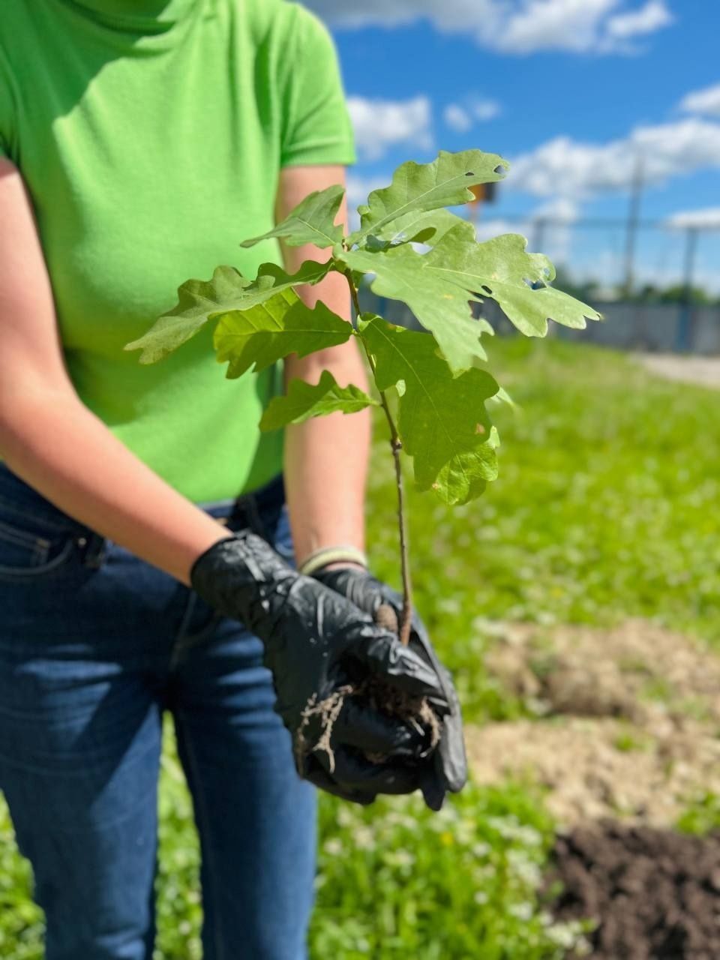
The black rubber glove at [321, 665] has a width of 9.2 cm.
